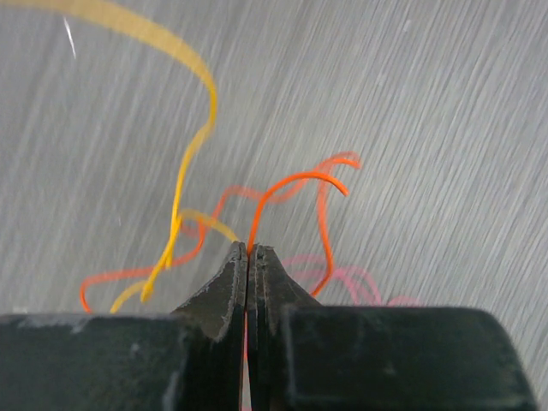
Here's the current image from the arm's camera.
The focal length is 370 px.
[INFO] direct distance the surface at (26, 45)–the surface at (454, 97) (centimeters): 27.6
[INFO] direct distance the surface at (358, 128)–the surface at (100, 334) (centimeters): 20.7
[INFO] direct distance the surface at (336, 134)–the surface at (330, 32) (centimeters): 6.2
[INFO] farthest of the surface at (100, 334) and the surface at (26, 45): surface at (26, 45)
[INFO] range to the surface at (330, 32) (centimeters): 22.2
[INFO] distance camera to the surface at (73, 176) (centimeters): 23.8
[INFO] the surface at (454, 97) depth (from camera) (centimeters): 21.5
